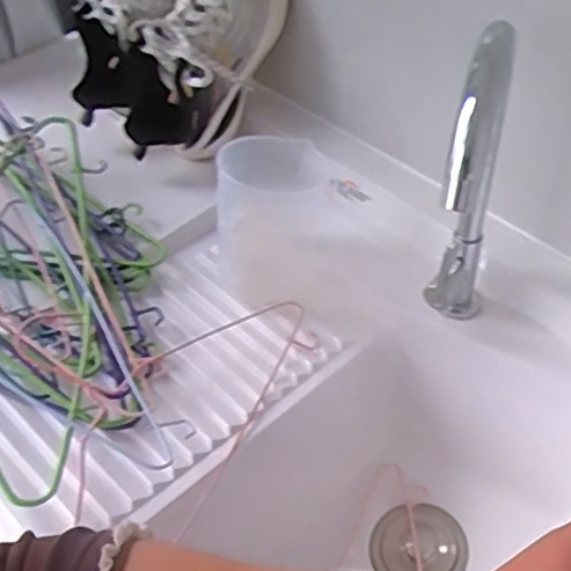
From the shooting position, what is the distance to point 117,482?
2.006ft

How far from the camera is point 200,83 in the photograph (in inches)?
30.92

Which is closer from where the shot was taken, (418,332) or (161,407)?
(161,407)

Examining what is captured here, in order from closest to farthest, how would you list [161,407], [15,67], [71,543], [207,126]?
1. [71,543]
2. [161,407]
3. [207,126]
4. [15,67]

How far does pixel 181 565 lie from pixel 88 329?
401 mm

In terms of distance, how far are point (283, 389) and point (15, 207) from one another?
14.03 inches

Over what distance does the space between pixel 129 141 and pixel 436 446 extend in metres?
0.528

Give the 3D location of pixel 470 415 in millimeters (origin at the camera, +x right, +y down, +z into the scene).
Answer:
(211, 148, 745)

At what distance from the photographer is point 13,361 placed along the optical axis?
694 millimetres

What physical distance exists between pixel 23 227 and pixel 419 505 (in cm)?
53.9

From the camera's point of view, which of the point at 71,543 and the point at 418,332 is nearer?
the point at 71,543

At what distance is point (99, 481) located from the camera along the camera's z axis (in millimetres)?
613

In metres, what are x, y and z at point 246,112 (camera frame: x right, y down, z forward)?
(-0.045, -0.210, 0.884)

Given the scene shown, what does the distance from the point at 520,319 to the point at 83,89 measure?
62.3 cm

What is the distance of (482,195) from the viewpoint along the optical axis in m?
0.613

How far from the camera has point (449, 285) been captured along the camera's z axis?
25.33 inches

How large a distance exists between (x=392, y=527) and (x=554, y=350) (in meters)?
0.280

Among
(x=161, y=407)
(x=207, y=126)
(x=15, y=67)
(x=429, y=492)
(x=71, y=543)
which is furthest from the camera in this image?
(x=15, y=67)

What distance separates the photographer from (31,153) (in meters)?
0.845

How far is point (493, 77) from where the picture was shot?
1.384ft

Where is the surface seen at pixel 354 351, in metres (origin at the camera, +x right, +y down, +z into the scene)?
(0.075, 0.071, 0.717)

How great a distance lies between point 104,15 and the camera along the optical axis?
0.879m

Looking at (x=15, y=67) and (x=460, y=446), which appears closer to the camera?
(x=460, y=446)
